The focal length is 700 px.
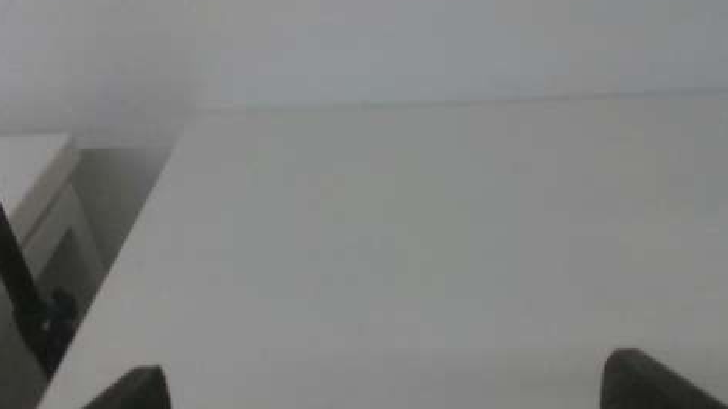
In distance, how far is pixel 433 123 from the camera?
0.64 metres

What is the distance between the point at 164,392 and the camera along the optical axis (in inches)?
4.43

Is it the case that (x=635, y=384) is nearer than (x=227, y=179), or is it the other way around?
(x=635, y=384)

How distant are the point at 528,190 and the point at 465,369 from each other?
191 mm

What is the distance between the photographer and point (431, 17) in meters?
0.61

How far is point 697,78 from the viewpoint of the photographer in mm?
631

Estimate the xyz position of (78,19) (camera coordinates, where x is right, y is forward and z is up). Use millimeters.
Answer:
(-248, 623, 160)

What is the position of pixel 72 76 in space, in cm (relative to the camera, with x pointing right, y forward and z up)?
(-26.5, 65.1, 11.6)

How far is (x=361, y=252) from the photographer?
0.48m

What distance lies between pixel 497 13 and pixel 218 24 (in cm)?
23.8

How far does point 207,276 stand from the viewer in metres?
0.47

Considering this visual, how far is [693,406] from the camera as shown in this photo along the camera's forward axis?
0.09m

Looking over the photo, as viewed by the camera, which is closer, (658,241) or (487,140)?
(658,241)

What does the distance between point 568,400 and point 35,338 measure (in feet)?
1.21

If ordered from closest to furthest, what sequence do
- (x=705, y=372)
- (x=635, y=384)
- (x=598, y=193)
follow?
(x=635, y=384)
(x=705, y=372)
(x=598, y=193)

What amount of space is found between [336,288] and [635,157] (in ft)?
0.89

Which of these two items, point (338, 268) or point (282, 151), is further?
point (282, 151)

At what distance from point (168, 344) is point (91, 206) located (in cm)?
35.9

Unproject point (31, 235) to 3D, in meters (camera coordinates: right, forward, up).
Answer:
(-0.267, 0.571, -0.025)

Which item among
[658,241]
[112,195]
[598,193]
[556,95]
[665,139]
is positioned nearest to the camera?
[658,241]

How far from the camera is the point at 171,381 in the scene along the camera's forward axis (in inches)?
15.31

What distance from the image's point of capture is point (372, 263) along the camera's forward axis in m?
0.47

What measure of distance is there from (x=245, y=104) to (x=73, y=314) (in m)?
0.24
